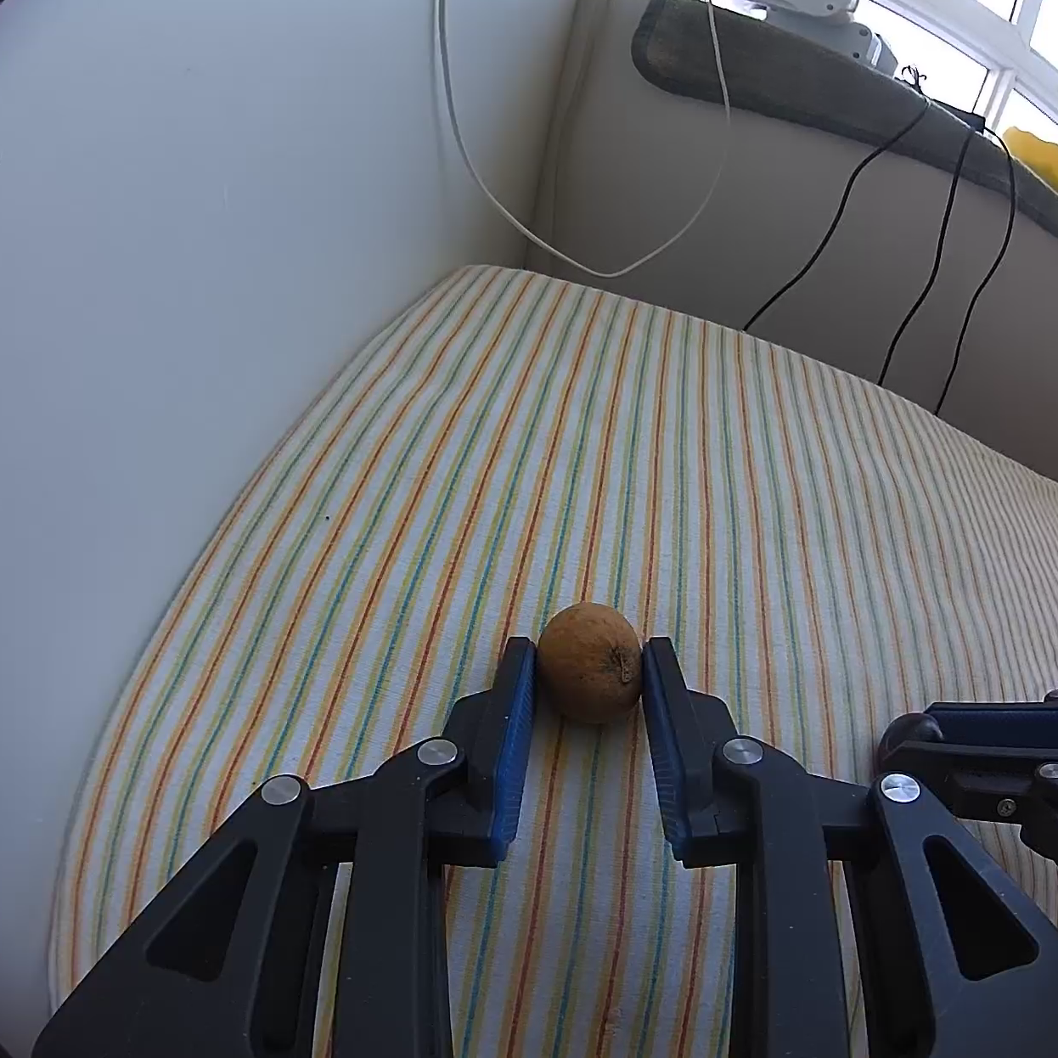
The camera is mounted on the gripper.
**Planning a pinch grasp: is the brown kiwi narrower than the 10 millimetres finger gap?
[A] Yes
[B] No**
B

